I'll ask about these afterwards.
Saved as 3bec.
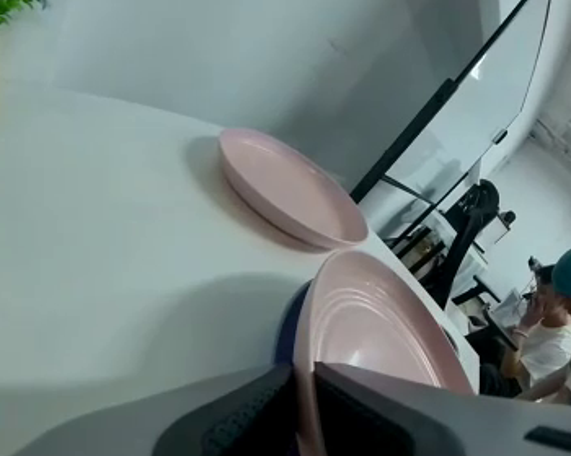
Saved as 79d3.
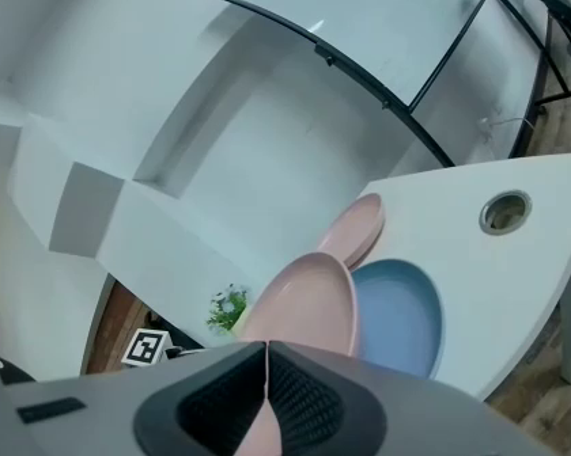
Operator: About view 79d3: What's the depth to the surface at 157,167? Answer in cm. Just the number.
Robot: 81.5
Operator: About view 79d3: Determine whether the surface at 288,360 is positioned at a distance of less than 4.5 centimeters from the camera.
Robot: No.
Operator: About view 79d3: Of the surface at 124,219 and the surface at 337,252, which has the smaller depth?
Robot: surface at 337,252
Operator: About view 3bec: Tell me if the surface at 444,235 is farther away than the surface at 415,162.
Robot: Yes.
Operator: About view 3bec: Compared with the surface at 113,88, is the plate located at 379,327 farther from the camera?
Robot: No.
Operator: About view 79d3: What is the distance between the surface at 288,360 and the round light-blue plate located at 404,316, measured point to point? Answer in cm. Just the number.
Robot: 19.4
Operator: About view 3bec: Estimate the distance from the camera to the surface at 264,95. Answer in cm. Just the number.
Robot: 63.7
